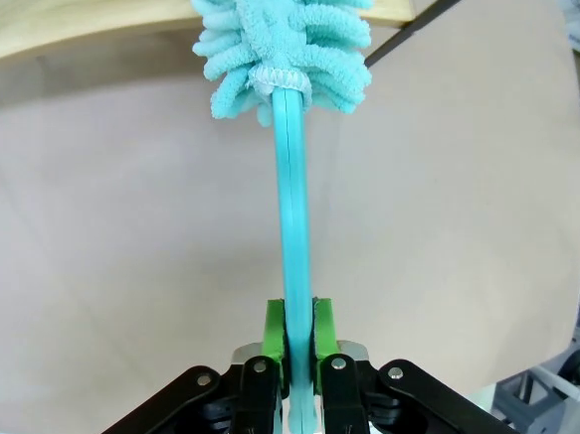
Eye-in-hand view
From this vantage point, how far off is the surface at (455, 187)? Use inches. The surface at (455, 187) sits about 14.9 in away.
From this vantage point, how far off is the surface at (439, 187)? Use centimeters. It's roughly 37.5 cm from the lens.
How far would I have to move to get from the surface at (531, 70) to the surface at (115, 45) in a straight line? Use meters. 0.510 m or so.
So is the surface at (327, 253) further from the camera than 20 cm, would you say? yep
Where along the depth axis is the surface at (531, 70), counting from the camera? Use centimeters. It's about 38.5 cm away.
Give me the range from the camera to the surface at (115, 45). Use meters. Around 0.304 m.
